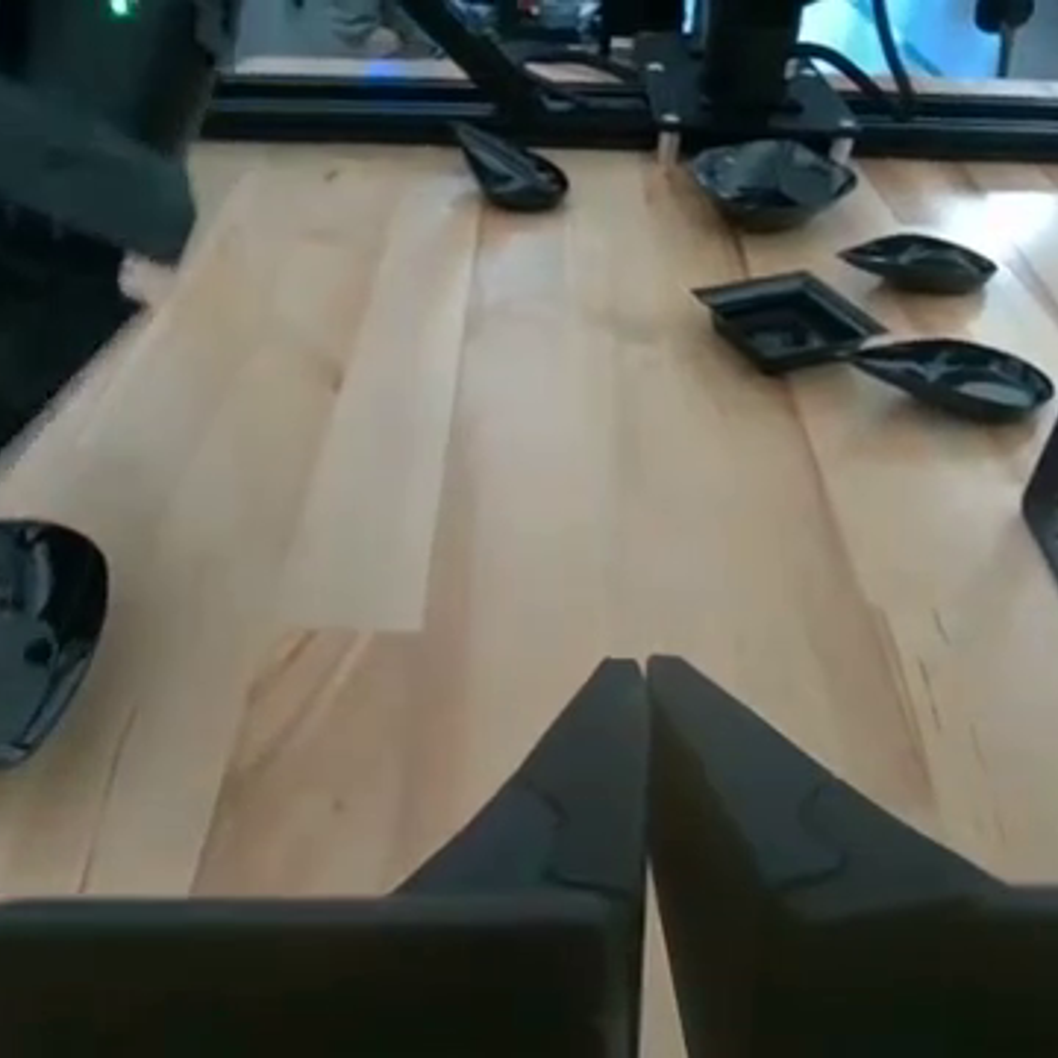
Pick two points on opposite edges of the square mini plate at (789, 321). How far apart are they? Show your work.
Actual span: about 6.3 cm
Opposite edges: (724, 335), (862, 308)
Apparent span = sqrt((862 - 724)^2 + (335 - 308)^2) = 141 px
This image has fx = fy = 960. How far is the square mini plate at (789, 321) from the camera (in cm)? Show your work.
Distance = focal length * actual span / apparent span = 960 * 6.3 / 141 = 42.9 cm
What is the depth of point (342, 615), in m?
0.29
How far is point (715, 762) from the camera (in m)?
0.08
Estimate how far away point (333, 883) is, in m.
0.23
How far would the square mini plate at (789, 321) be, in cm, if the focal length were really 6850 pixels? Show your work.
Distance = focal length * actual span / apparent span = 6850 * 6.3 / 141 = 306.1 cm
